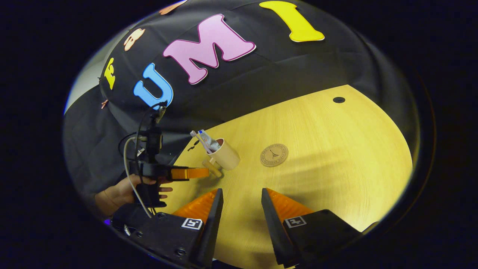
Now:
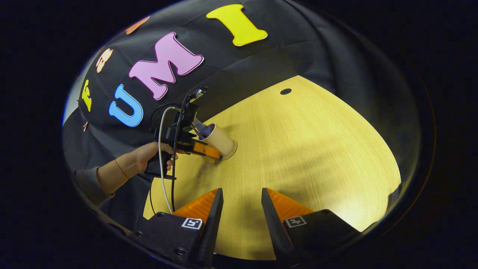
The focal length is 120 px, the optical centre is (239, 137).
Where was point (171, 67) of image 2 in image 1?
[216, 50]
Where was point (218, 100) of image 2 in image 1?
[263, 96]
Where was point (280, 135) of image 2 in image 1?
[339, 148]
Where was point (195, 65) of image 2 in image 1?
[245, 51]
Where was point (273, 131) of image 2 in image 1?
[331, 142]
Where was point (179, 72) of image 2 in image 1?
[224, 57]
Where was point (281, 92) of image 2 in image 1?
[333, 100]
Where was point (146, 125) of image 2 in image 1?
[176, 110]
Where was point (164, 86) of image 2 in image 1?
[203, 69]
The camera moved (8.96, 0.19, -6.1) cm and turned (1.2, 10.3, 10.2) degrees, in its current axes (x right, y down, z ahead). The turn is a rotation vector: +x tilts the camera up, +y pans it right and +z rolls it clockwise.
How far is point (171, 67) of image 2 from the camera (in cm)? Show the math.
In image 1: (216, 50)
Lens distortion: too large to triangulate
Depth ≈ 41.3 cm
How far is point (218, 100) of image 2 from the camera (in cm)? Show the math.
In image 1: (263, 96)
Lens distortion: too large to triangulate
Depth ≈ 61.2 cm
